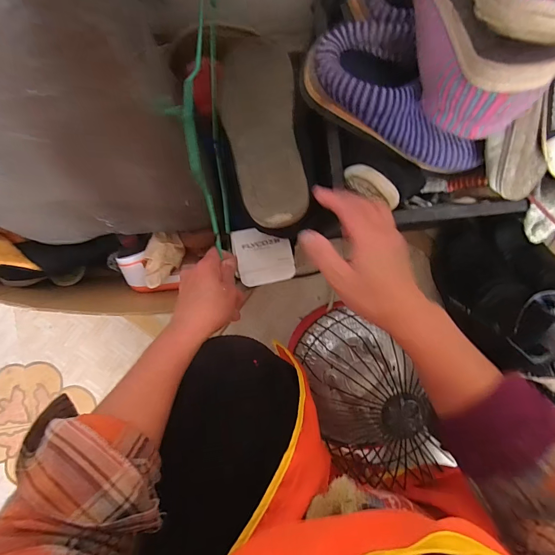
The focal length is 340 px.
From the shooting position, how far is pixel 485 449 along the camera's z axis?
0.883 ft

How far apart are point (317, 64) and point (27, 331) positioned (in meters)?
0.624

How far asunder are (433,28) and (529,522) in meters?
0.402

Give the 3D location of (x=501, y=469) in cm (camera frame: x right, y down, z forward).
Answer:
(17.0, 14.6, 26.0)

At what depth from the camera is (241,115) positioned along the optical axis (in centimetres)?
41.0

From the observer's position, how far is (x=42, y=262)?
1.598 feet

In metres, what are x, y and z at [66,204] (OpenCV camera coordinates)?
(-0.232, -0.081, 0.377)

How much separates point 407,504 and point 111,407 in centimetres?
33.5

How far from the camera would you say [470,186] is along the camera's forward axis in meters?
0.441

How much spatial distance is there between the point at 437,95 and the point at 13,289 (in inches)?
23.25

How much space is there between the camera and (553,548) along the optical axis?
8.55 inches

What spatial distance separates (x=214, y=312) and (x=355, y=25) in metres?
0.328

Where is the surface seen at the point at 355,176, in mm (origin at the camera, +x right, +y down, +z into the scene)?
(89, -115, 391)

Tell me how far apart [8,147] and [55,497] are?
289mm

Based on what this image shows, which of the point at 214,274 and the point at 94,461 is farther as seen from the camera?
the point at 214,274

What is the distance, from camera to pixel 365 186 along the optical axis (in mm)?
392

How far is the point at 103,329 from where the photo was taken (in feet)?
1.994

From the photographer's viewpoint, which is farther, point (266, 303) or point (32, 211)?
point (266, 303)

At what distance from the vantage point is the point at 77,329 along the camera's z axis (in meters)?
0.604

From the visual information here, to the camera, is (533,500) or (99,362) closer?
(533,500)

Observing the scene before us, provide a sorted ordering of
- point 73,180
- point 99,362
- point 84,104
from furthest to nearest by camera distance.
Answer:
point 99,362 → point 73,180 → point 84,104

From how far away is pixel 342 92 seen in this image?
1.136ft

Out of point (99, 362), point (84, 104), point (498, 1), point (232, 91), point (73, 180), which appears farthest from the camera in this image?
point (99, 362)
